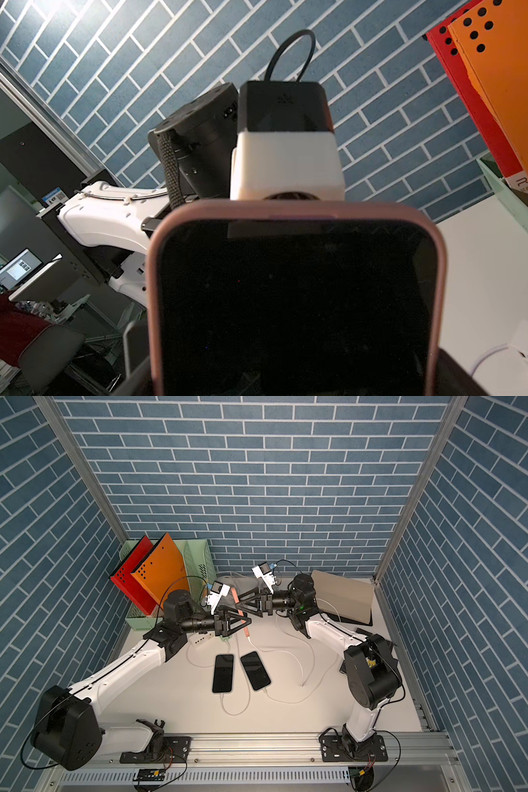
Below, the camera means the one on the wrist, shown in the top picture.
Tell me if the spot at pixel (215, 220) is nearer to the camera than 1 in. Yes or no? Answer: No.
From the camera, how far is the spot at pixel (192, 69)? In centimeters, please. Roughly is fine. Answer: Roughly 61 cm.
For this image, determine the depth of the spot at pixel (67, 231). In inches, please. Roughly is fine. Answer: Roughly 16 in.
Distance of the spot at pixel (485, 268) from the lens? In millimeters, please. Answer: Roughly 456 mm.
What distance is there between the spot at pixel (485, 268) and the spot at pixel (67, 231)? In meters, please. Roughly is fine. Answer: Roughly 0.56 m.
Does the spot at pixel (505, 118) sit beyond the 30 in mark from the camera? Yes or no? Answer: No.
